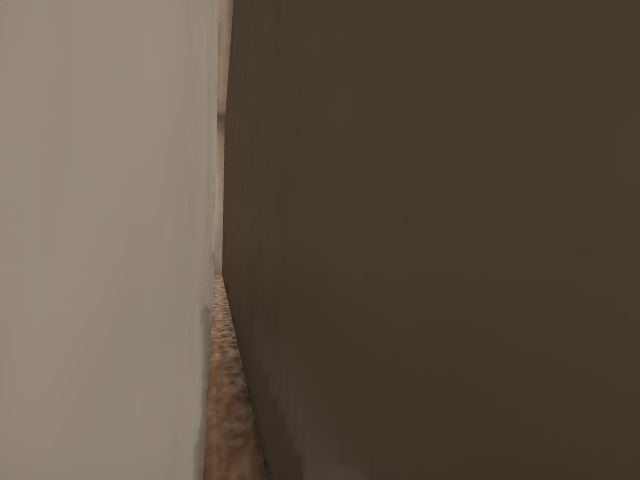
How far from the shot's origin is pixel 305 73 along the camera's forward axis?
398mm

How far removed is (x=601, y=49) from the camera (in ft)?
0.295

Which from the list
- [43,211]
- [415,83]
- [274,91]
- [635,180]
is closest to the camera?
[43,211]

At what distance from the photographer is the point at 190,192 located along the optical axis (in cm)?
17.5

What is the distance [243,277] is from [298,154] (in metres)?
0.918

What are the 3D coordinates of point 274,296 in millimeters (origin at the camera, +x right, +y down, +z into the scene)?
(-110, 136, 573)

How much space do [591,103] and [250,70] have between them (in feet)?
4.297

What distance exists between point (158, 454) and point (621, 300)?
0.576 ft

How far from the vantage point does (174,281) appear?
11.4 cm

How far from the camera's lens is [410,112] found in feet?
0.587

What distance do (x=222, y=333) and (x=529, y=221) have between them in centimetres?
179.2

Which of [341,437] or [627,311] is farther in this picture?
[341,437]

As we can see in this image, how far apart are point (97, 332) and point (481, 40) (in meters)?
0.200

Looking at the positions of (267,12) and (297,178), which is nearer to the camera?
(297,178)

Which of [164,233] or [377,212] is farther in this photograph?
[377,212]

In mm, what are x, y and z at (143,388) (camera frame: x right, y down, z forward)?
(-49, 41, 66)

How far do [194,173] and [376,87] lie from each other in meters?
0.180

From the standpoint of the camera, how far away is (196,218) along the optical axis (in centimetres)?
23.4

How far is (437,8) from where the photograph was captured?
0.158 m

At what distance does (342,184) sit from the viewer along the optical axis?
0.897ft

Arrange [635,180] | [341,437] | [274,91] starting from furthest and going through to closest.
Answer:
1. [274,91]
2. [341,437]
3. [635,180]

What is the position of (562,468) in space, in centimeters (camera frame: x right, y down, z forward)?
(10.0, 9.4, 9.8)

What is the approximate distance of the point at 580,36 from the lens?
95 mm
